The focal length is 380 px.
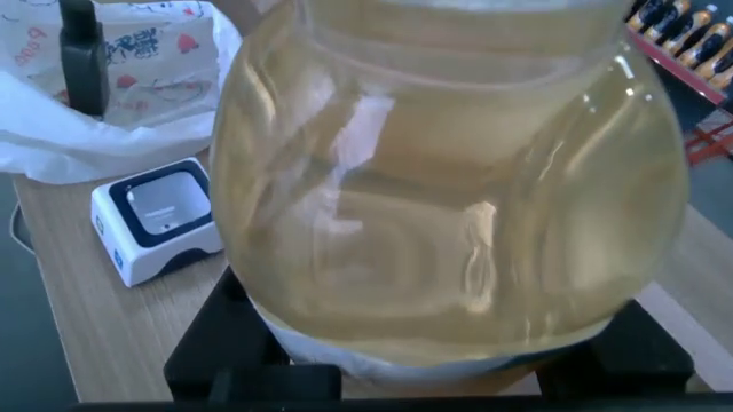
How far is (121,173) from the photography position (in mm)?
441

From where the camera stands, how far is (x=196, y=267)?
0.412 meters

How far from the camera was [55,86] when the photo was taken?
47.2 cm

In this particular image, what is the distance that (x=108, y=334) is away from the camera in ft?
1.105

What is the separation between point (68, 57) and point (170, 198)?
21.7 centimetres

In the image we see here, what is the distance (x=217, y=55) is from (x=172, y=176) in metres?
0.290

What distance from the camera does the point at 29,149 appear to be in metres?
0.386

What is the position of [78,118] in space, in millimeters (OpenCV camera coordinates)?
(-301, -91, 388)

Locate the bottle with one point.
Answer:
(458, 182)

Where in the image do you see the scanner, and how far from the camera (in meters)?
[155, 218], 0.363 meters

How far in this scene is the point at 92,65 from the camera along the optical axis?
43.6cm

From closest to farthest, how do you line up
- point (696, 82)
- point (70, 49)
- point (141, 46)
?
point (70, 49)
point (141, 46)
point (696, 82)

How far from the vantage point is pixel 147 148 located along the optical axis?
42.8cm

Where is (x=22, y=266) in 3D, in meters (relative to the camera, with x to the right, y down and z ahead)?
(-0.896, 0.160, 0.968)

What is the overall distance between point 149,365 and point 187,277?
9.4 centimetres

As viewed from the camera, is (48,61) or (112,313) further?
(48,61)

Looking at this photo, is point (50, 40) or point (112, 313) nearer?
point (112, 313)

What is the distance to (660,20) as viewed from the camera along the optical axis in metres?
1.555

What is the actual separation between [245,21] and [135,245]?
652 millimetres
